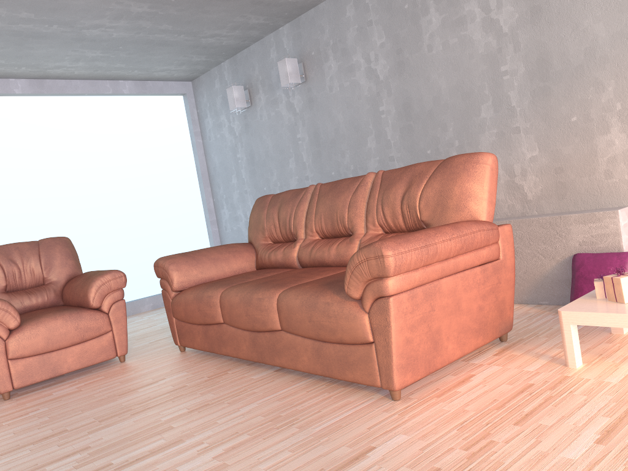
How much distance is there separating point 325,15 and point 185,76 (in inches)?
85.5

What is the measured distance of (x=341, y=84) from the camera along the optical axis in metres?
4.51

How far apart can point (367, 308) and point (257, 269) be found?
5.90ft

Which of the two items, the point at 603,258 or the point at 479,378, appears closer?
the point at 479,378

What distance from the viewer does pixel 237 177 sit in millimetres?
5939

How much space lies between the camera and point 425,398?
2172 mm

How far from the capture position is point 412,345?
86.2 inches

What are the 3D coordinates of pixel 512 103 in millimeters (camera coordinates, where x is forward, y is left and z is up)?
(3416, -1246, 830)

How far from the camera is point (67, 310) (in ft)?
11.5

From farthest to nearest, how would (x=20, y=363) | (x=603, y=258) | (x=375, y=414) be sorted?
(x=20, y=363) → (x=603, y=258) → (x=375, y=414)

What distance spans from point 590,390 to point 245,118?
4.42 m

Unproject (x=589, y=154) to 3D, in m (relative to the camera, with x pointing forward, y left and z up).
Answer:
(3.12, -1.58, 0.46)

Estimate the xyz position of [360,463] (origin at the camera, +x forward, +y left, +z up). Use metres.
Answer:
(1.74, -0.15, -0.73)

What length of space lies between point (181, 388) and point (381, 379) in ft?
3.92

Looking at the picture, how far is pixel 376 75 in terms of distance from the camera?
4.21 m

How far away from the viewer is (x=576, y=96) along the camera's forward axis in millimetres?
3118

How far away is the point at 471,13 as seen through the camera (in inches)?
139

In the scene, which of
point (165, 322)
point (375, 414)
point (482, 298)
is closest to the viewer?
point (375, 414)

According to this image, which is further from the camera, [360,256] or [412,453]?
[360,256]

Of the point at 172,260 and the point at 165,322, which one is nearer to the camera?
the point at 172,260

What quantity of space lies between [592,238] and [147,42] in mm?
3861

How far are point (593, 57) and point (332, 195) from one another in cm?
165

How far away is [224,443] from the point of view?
6.79ft
